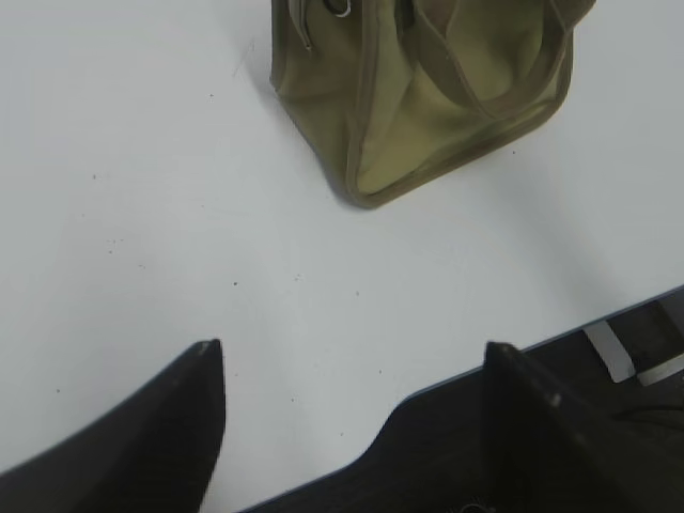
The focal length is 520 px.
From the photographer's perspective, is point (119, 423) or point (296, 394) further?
point (296, 394)

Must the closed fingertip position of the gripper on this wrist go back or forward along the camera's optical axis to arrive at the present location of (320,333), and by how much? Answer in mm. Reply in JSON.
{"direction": "forward", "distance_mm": 234}

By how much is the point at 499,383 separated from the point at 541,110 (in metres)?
0.403

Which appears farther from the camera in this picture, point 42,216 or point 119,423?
point 42,216

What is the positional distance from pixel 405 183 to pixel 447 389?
0.159 metres

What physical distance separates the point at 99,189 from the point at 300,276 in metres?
0.167

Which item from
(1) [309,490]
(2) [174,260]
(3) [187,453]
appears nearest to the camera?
(3) [187,453]

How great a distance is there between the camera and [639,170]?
452 mm

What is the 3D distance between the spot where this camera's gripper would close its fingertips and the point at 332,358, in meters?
0.231

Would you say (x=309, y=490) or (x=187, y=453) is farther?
(x=309, y=490)

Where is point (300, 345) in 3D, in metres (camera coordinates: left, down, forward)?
(0.027, 0.071, 0.349)

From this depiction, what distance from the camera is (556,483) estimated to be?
8.2cm

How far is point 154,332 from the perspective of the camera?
0.346 m

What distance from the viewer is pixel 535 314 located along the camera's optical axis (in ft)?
1.234

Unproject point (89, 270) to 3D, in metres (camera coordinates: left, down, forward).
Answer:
(0.174, 0.022, 0.364)

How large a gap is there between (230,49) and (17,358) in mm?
311

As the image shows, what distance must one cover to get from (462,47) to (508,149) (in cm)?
11.3

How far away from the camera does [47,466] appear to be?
72 mm

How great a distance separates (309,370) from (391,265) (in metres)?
0.098

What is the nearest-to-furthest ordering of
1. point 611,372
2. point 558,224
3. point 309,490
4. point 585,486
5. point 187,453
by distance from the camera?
1. point 585,486
2. point 187,453
3. point 309,490
4. point 558,224
5. point 611,372

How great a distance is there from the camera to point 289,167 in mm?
425

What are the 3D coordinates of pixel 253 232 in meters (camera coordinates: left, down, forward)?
(0.066, -0.005, 0.391)

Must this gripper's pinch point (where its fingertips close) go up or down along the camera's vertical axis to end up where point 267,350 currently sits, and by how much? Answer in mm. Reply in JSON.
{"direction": "down", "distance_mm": 41}

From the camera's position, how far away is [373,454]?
321 mm

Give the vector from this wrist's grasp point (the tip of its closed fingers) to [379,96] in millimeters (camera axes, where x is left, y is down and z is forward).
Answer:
(-22, -122, 213)

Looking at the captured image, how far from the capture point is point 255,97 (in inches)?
18.14

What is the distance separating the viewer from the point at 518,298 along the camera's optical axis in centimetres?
38.1
